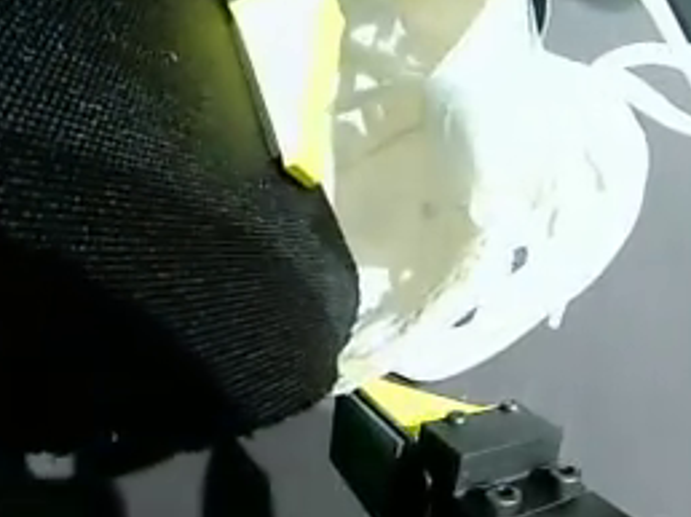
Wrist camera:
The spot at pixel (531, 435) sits 8.2 centimetres from the camera.
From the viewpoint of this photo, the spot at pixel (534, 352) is 23.4 centimetres away.
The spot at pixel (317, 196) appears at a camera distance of 11.4 centimetres.
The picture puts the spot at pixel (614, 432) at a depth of 23.9 centimetres.
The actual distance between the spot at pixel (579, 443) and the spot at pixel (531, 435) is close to 17.7 centimetres.
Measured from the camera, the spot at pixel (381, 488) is 9.1 centimetres away.
